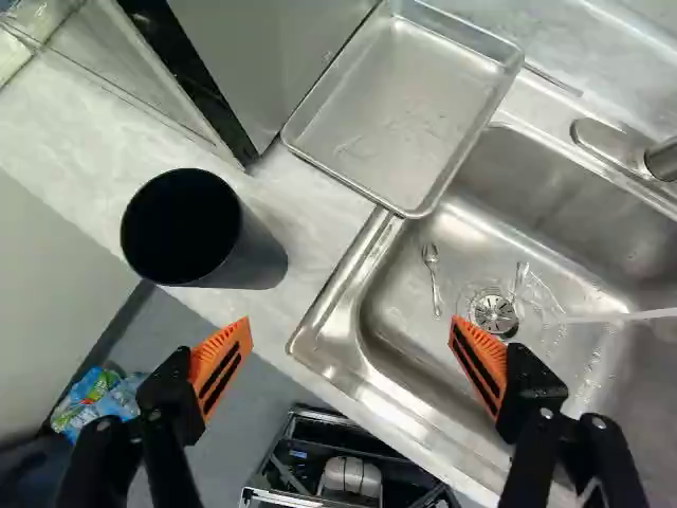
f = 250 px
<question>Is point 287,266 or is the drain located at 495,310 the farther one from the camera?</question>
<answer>The drain located at 495,310 sits farther back.</answer>
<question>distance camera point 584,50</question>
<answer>The depth is 13.6in.</answer>
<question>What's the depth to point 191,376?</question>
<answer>The camera is 4.8in from point 191,376.</answer>
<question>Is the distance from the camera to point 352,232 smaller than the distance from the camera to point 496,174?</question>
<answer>yes</answer>
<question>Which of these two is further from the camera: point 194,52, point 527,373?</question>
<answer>Point 194,52, it's more distant.</answer>
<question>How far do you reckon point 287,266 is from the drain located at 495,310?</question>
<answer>Approximately 18.1in.</answer>
